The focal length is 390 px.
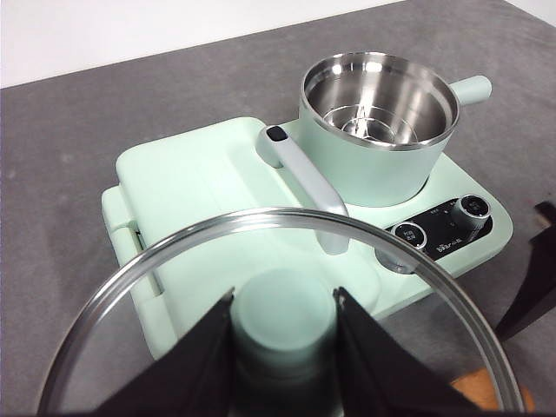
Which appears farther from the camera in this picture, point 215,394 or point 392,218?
point 392,218

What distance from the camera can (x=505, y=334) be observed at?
332 mm

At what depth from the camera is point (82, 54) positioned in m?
0.619

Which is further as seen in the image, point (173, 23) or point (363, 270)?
point (173, 23)

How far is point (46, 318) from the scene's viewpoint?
37.3 centimetres

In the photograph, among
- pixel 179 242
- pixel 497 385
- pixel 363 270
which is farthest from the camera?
pixel 363 270

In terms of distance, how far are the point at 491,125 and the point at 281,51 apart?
36.9 cm

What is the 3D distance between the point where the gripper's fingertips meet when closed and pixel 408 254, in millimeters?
75

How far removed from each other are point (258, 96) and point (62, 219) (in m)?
0.327

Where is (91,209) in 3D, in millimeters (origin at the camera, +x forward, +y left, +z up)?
(459, 223, -1)

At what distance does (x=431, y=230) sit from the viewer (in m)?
0.393

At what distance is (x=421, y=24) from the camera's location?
2.615ft

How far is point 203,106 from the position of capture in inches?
23.35

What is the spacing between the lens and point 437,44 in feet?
2.456

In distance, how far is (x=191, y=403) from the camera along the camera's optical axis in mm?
77

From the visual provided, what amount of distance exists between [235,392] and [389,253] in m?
0.098

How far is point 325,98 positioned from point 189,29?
37.5 centimetres

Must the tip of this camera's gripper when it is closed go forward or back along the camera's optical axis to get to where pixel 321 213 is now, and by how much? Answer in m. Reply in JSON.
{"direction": "forward", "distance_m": 0.066}

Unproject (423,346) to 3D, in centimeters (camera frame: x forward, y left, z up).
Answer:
(34.8, -12.2, -12.1)

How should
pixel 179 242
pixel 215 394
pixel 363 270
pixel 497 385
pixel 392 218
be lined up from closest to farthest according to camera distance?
pixel 215 394, pixel 497 385, pixel 179 242, pixel 363 270, pixel 392 218

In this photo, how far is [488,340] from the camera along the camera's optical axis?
0.483 ft

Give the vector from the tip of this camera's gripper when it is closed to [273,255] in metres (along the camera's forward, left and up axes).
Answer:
(0.102, 0.008, 0.003)

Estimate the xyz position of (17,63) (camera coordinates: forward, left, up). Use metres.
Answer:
(0.582, 0.393, 0.214)

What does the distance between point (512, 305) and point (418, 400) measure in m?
0.308

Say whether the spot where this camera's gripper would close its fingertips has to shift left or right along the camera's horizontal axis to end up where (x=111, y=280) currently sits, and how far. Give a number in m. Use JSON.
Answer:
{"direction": "left", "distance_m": 0.071}

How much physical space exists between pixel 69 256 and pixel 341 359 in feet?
1.292

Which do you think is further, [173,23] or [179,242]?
[173,23]
